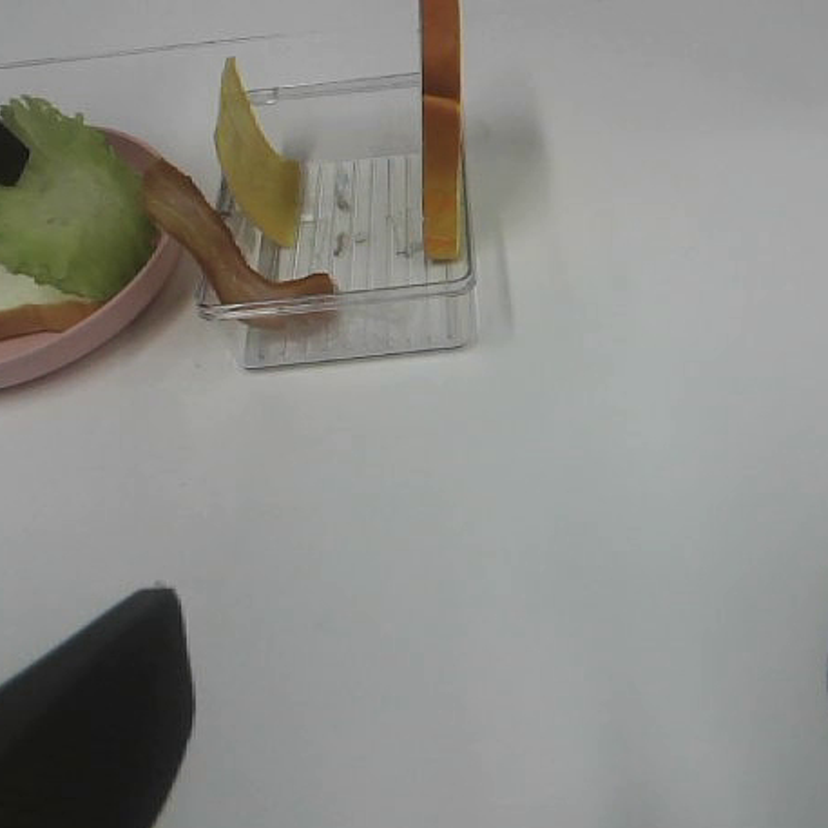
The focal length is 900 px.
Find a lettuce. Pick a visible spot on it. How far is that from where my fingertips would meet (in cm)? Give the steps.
Where the fingertips would meet: pixel (498, 636), depth ~ 12.0 cm
Lettuce: pixel (71, 227), depth ~ 46.9 cm
Forward = object depth - fingertip depth = 46.9 - 12.0 = 34.9 cm
Right of the fingertips ~ -21.8 cm
Down from the fingertips ~ -12.1 cm
Total distance = sqrt(forward**2 + right**2 + down**2) = sqrt(34.9**2 + (-21.8)**2 + (-12.1)**2) = 42.9 cm
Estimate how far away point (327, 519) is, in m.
0.403
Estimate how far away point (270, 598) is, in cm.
38.0
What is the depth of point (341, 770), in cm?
33.3
